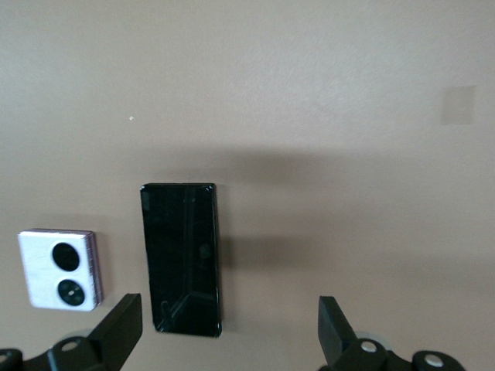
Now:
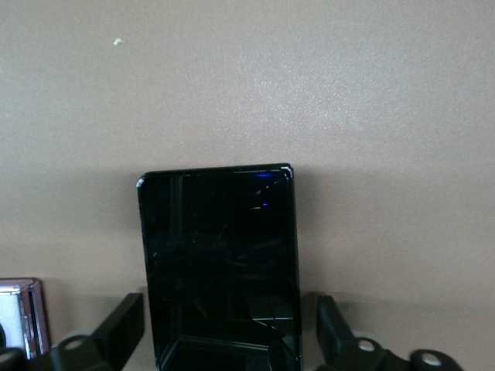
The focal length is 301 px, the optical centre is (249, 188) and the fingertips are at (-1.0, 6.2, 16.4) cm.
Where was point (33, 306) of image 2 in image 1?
[91, 245]
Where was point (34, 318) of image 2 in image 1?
[91, 251]
